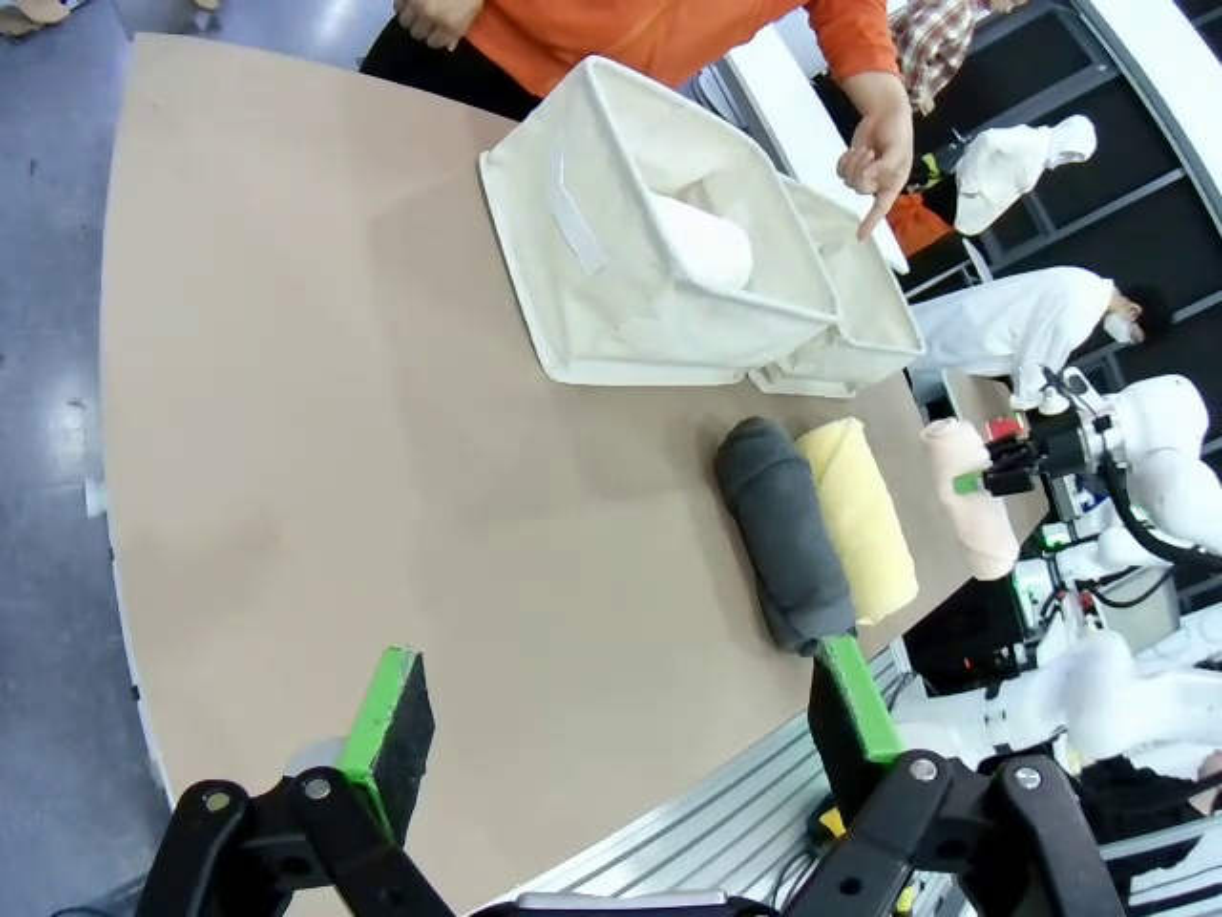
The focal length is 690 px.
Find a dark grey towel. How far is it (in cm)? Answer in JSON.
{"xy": [766, 482], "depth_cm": 57.2}
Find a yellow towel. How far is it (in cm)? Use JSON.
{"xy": [854, 501], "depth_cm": 69.2}
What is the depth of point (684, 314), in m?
0.469
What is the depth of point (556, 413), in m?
0.500
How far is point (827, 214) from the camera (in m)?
0.837
